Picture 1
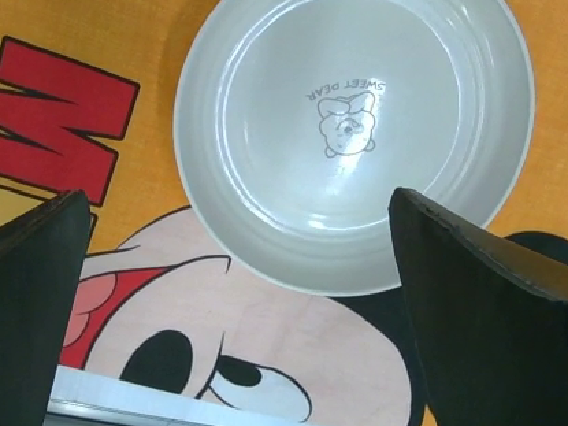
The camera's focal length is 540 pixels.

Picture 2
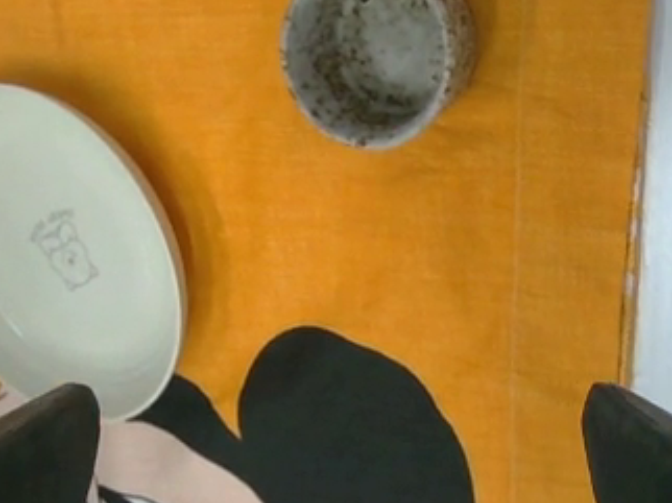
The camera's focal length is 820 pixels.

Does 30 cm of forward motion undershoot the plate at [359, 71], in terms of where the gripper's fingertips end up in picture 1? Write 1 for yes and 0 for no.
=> 0
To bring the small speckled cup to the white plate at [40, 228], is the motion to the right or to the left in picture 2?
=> left
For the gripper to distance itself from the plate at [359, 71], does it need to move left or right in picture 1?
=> left
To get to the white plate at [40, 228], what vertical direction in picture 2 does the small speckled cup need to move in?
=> down
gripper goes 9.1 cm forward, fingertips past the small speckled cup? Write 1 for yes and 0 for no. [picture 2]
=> 0
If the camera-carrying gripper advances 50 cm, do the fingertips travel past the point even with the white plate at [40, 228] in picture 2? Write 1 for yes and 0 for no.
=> 1
